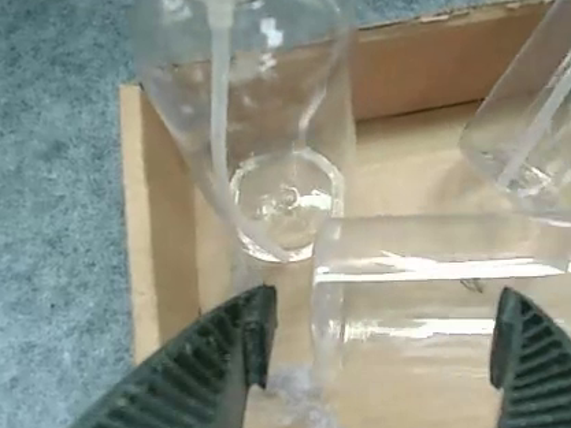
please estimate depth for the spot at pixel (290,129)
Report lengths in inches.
roughly 4.7 inches

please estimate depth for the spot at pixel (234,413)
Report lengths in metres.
roughly 0.102 metres

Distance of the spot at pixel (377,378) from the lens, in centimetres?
roughly 16.7 centimetres

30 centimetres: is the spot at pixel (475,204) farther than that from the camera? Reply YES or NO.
NO

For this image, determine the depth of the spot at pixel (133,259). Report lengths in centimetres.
roughly 14.4 centimetres

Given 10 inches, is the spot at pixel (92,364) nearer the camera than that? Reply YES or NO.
YES

